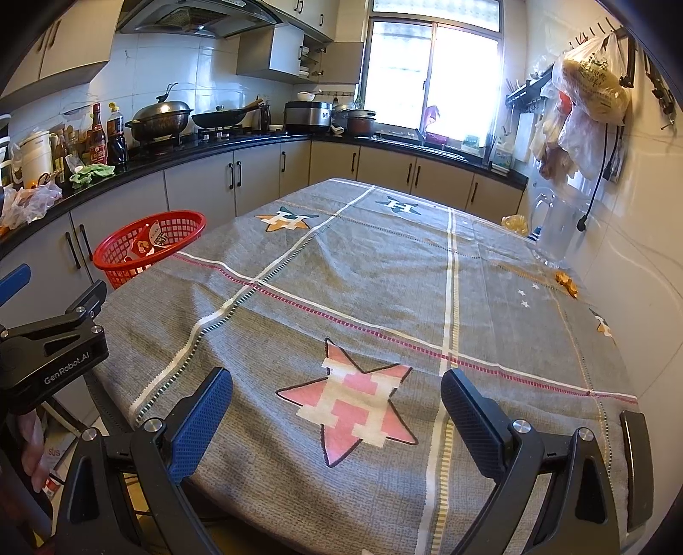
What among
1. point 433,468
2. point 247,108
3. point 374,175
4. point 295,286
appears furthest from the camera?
point 374,175

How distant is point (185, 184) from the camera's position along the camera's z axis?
83.6 centimetres

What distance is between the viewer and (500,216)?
1.354 metres

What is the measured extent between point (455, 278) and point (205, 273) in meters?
0.315

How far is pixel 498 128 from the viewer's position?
1383 millimetres

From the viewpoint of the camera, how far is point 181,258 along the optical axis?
0.290 meters

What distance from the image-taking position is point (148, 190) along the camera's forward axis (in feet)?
2.251

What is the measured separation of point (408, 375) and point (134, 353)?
0.231 meters

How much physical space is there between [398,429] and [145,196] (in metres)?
0.986

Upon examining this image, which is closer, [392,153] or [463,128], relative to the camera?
[392,153]

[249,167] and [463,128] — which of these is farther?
[463,128]

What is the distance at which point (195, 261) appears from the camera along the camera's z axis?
289 mm

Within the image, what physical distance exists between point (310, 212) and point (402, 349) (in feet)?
1.044

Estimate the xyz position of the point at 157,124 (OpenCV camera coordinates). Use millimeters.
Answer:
(-771, -733, 742)

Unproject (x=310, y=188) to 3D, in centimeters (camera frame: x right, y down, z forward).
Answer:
(-6.1, -24.8, 57.3)

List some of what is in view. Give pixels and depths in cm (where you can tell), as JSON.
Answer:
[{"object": "clear glass jug", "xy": [555, 231]}, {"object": "grey tablecloth", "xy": [384, 278], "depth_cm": 30.9}]

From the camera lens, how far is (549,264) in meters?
0.434

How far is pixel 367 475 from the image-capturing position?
12.9 centimetres
